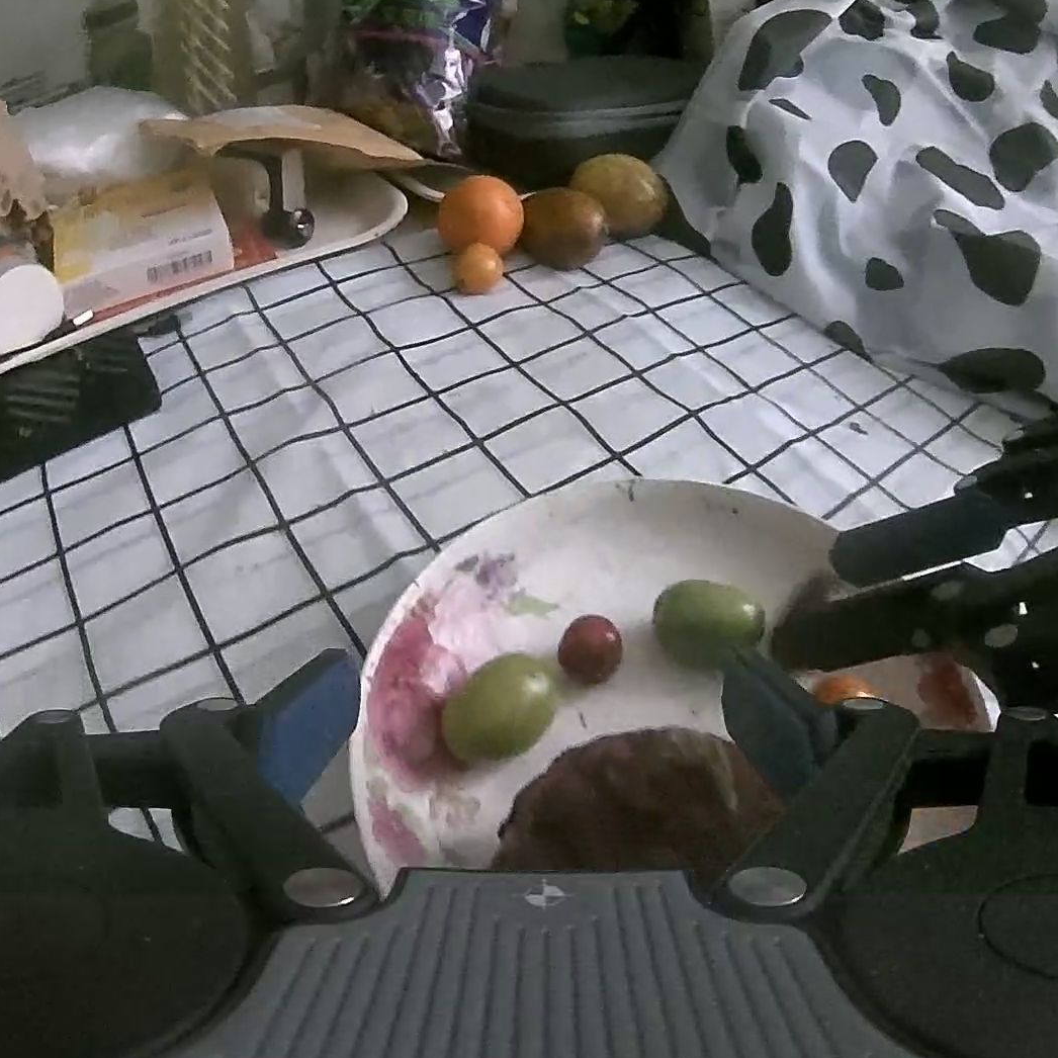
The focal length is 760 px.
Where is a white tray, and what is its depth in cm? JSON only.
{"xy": [354, 207], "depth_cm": 47.4}
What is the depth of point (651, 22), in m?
0.594
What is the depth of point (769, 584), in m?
0.270
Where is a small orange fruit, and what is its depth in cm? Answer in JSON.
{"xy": [483, 212], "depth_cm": 41.5}
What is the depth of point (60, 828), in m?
0.061
